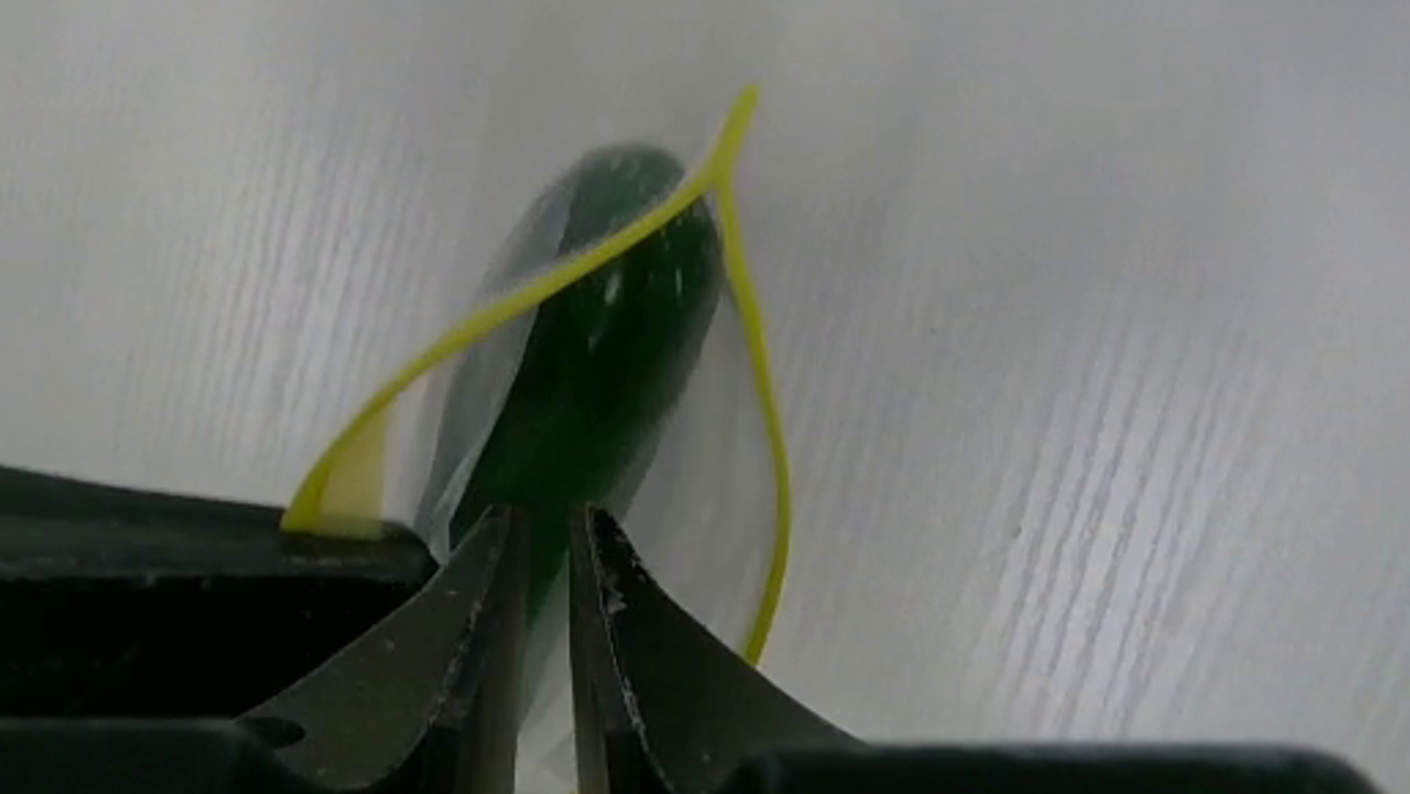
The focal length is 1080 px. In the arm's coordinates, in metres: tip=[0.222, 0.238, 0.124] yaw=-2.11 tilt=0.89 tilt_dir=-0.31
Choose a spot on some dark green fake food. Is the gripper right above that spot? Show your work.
Dark green fake food: pixel (609, 354)
Going straight down, the gripper lands at: (671, 459)
Offset right in the picture: about 0.001 m
Offset up in the picture: about 0.024 m
Picture right, in the arm's axes = (cos(yaw), sin(yaw)) = (cos(-2.11), sin(-2.11)) = (-0.513, -0.858)
Picture up, in the arm's axes = (-sin(yaw), cos(yaw)) = (0.858, -0.513)
Move = offset right * picture right + offset up * picture up = 0.001 * (-0.513, -0.858) + 0.024 * (0.858, -0.513) = (0.020, -0.013) m
Target = tip + move = (0.222, 0.238) + (0.020, -0.013) = (0.242, 0.225) m
Length of the move = sqrt(0.020^2 + (-0.013)^2) = 0.024 m
Lined up (within 0.02 m)? 0.024 >= 0.02, so no
